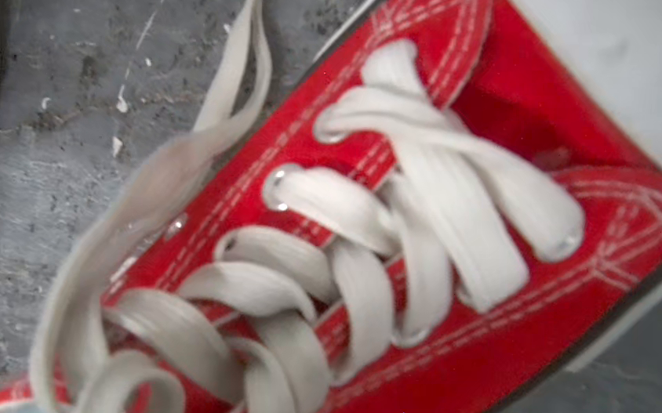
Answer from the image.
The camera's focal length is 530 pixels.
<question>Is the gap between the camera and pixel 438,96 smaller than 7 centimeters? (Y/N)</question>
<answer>N</answer>
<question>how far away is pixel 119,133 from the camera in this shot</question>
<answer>16.5 centimeters</answer>
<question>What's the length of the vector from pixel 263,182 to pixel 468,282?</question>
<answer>4.7 centimeters</answer>
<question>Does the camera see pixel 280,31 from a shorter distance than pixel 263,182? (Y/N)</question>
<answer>N</answer>
